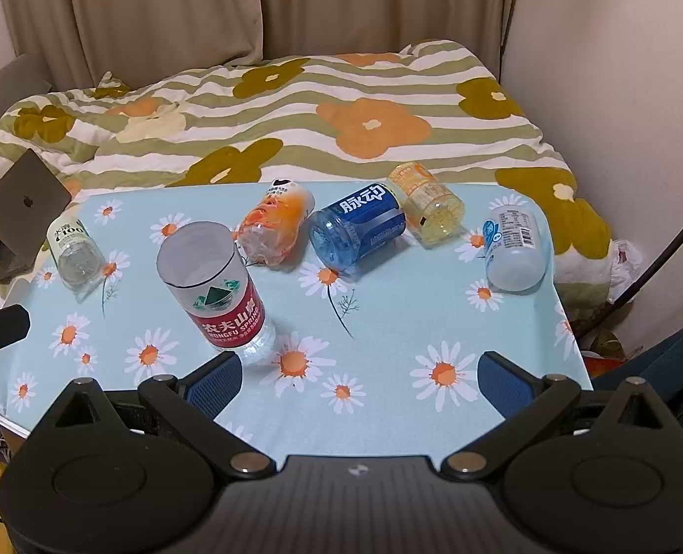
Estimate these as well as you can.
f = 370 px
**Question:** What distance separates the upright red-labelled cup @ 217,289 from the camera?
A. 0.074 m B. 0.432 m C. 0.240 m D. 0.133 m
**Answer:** C

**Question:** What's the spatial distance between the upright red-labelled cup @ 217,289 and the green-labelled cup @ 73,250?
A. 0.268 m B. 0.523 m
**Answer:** A

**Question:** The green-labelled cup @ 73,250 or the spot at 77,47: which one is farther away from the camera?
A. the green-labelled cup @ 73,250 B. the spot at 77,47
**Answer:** B

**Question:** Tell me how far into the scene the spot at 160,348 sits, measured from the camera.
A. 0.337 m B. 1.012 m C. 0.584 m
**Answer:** A

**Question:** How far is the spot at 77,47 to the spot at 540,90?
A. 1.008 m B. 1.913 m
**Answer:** B

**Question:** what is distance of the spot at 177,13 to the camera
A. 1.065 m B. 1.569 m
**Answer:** A

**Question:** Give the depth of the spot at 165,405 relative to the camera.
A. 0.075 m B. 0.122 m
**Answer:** A

